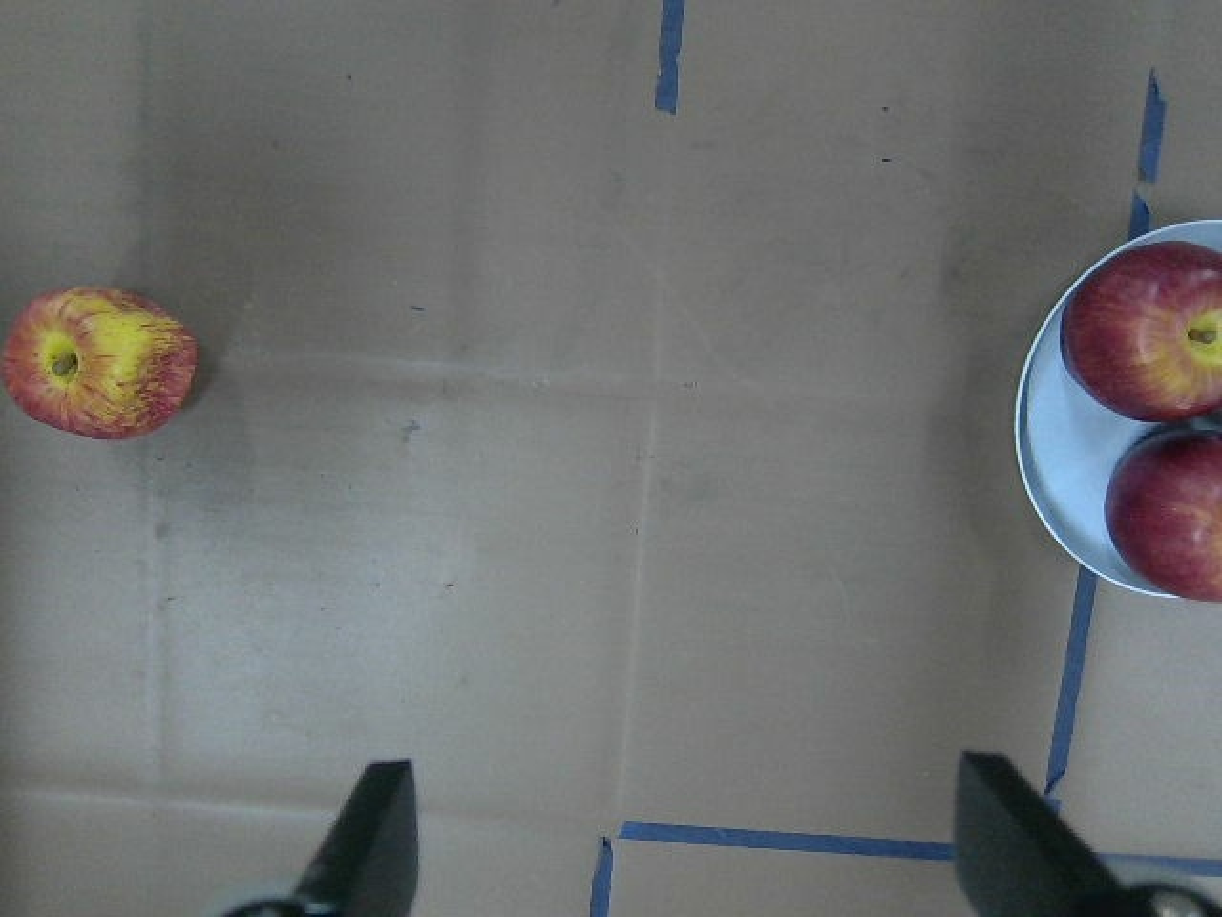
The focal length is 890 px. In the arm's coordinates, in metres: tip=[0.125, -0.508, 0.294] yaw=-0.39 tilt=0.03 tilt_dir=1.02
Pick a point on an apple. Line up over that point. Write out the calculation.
Apple: at (100, 363)
Going straight down, the gripper lands at: (641, 535)
Error right in the image ~ -0.226 m
Error up in the image ~ 0.089 m
Image right, in the arm's axes = (cos(yaw), sin(yaw)) = (cos(-0.39), sin(-0.39)) = (0.925, -0.380)
Image up, in the arm's axes = (-sin(yaw), cos(yaw)) = (0.380, 0.925)
Move = error right * image right + error up * image up = -0.226 * (0.925, -0.380) + 0.089 * (0.380, 0.925) = (-0.175, 0.168) m
Target = tip + move = (0.125, -0.508) + (-0.175, 0.168) = (-0.050, -0.340) m
Length of the move = sqrt((-0.175)**2 + 0.168**2) = 0.243 m
Lined up before the move (within 0.02 m)? 0.243 >= 0.02, so no
